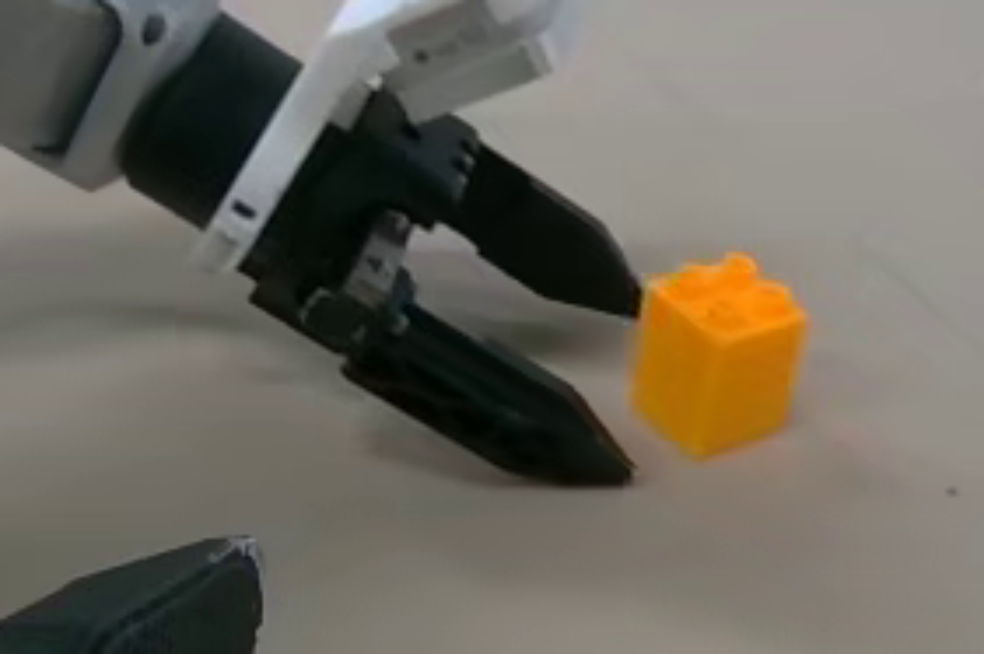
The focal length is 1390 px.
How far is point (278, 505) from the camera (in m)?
0.313
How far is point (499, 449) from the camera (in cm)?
32.4
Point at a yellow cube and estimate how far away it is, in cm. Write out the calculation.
Position in the image: (719, 327)
Endpoints: (710, 458), (732, 252)
Size in the image = √((732 − 710)² + (458 − 252)²) = 207 px
Real size ≈ 5.0 cm
Depth = focal length × real size ÷ size in the image = 1390 × 5.0 ÷ 207 = 33.6 cm
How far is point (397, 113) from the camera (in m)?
0.311
